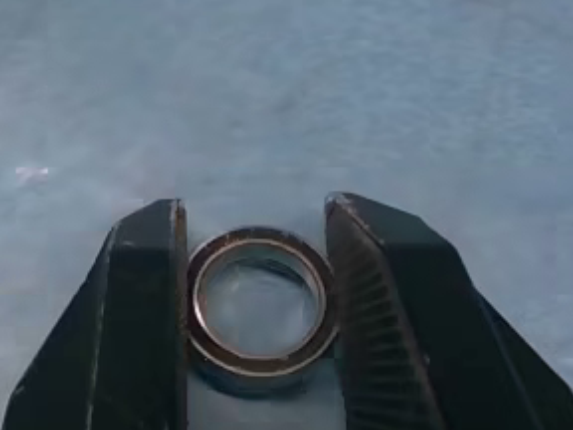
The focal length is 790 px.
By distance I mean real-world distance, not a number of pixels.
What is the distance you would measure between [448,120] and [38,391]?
0.088m

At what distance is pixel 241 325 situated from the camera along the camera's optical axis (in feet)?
0.349

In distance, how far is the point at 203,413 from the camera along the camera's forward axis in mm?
99

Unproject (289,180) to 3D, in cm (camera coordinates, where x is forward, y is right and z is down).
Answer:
(12.1, 0.0, -0.5)

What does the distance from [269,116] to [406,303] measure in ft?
0.185

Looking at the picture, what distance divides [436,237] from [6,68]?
0.238 feet

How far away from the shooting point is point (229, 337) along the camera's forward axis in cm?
10.6

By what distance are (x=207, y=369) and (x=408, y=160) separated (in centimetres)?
4.9

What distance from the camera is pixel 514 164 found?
0.134 metres

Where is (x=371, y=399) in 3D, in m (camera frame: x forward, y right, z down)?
(0.083, 0.008, 0.018)

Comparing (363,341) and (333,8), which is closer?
(363,341)

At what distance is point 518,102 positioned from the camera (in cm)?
14.0

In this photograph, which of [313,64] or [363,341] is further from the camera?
[313,64]

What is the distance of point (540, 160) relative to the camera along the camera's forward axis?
13.6 centimetres

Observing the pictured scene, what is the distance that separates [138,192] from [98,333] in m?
0.044

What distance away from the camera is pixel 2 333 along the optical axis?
99 millimetres

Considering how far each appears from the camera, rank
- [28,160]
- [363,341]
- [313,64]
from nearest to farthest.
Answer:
[363,341]
[28,160]
[313,64]

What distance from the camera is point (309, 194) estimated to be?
12.0cm

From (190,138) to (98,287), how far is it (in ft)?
0.158

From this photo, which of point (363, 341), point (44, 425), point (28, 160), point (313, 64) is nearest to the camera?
point (44, 425)

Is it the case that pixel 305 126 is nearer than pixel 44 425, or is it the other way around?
pixel 44 425

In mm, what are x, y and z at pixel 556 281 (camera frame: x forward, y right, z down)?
(123, 39, 9)

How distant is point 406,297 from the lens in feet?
0.255
